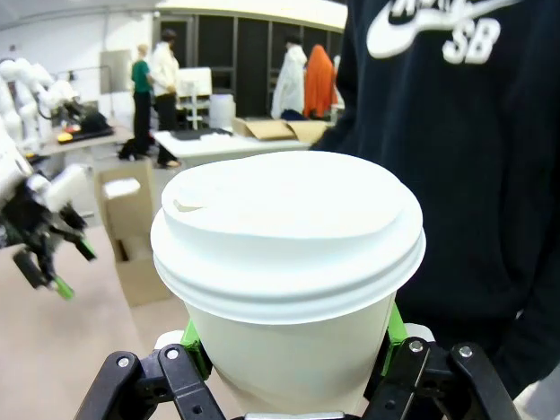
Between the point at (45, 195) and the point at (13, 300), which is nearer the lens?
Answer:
The point at (45, 195)
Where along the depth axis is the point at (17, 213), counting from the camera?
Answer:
Approximately 33.4 centimeters
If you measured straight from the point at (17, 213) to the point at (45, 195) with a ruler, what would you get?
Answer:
Approximately 6.7 centimeters
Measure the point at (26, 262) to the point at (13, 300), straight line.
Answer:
Approximately 26.5 centimeters
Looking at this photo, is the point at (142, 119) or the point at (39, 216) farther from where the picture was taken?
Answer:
The point at (142, 119)
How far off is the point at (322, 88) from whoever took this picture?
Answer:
Approximately 455.8 centimeters
